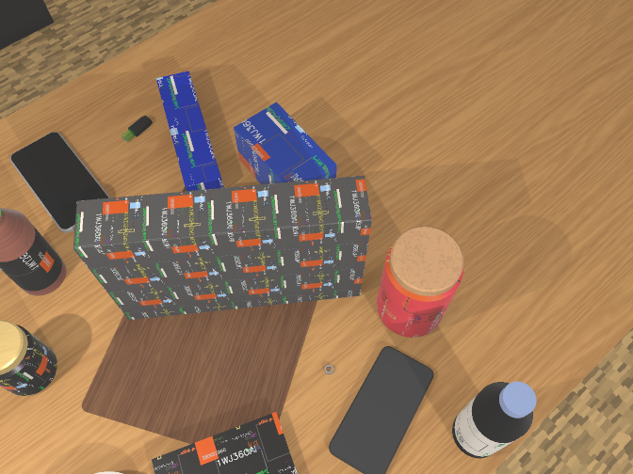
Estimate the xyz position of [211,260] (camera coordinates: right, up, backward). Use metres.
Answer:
(-0.108, -0.024, -0.639)

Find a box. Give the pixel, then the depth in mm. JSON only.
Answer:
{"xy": [188, 133], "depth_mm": 845}

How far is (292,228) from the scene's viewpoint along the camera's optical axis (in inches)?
23.51

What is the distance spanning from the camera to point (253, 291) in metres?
0.722

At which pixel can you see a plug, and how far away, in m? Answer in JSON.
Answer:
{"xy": [137, 128], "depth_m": 0.882}

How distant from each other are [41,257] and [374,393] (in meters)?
0.415

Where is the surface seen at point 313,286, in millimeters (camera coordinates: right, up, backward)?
(-4, -58, -729)

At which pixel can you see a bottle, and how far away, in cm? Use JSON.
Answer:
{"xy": [15, 246], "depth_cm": 67.7}

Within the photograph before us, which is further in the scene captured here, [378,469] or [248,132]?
[248,132]

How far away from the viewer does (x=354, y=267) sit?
69.5 cm

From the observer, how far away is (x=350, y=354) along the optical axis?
0.739 m

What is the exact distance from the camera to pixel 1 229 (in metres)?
0.661

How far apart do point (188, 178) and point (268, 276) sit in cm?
20.4

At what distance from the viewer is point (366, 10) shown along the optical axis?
100.8 cm

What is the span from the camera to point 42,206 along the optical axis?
83.5 centimetres

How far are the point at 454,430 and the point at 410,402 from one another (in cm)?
5.7

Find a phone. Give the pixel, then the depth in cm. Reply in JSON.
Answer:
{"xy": [381, 412], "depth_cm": 69.9}

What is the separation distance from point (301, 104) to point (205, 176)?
199 millimetres

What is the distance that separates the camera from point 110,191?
0.846 meters
